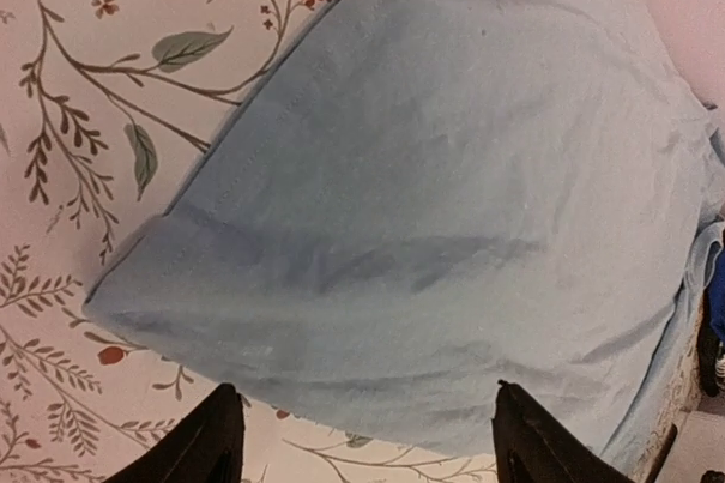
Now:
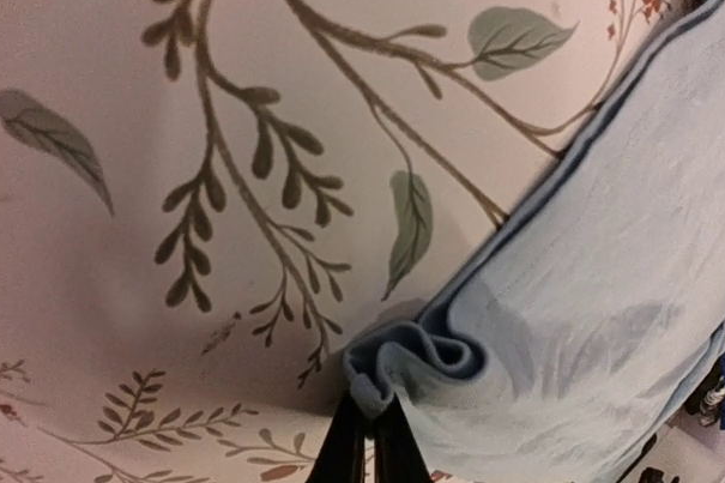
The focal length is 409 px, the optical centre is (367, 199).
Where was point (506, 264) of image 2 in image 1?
[221, 178]
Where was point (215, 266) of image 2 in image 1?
[49, 178]
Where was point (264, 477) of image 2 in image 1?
[100, 358]
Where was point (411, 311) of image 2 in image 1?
[160, 210]
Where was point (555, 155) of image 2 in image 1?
[237, 104]
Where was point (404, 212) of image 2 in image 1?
[136, 146]
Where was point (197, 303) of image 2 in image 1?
[42, 200]
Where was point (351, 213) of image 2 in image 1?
[107, 148]
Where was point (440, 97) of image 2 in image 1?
[142, 86]
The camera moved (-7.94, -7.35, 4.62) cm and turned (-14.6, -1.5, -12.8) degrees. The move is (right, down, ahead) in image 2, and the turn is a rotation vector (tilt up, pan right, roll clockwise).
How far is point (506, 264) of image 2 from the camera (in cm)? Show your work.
In image 1: (221, 178)
Lens distortion: small
With the camera's turn undone = (221, 178) rotated by (14.6, 1.5, 12.8) degrees = (246, 38)
Parallax in x = 246 - 506 = -260 px
Pixels from centre = 246 - 367 = -121 px
Depth = (focal length * move right - pixels from centre * move ahead) / parallax = (409 * (-7.94) - (-121) * 4.62) / (-260) = (-3247.46 - (-559.02)) / (-260) = -2688.44 / (-260) = 10.3 cm
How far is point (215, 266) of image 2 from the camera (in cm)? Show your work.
In image 1: (49, 178)
Lens distortion: too large to triangulate
Depth by eye ~ 6.5 cm
